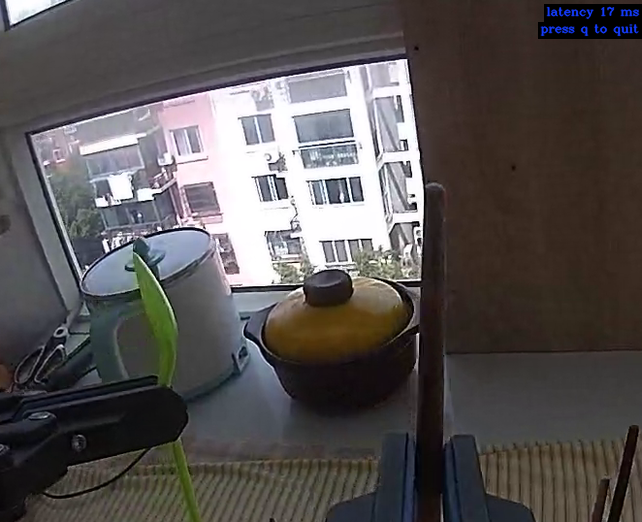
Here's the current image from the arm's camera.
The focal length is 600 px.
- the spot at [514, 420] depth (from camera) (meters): 0.523
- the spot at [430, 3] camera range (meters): 0.503
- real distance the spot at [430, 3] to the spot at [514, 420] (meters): 0.396
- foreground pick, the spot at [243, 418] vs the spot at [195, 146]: spot at [243, 418]
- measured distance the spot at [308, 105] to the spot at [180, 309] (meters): 0.275
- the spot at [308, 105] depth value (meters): 0.685
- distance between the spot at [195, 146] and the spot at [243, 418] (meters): 0.353
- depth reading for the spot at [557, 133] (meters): 0.511
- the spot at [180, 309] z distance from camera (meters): 0.626
